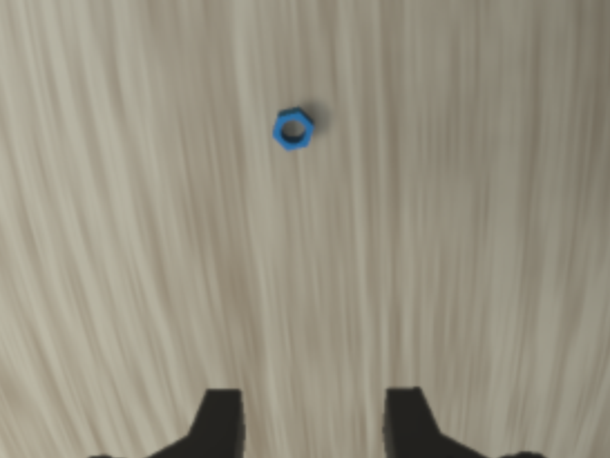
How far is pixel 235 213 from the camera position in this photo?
0.841ft

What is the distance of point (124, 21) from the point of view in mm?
220

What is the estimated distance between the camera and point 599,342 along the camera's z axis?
11.47 inches

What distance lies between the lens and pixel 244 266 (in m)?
0.268

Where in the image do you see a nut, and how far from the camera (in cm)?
(287, 139), 23.7 cm

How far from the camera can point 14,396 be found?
0.307 m
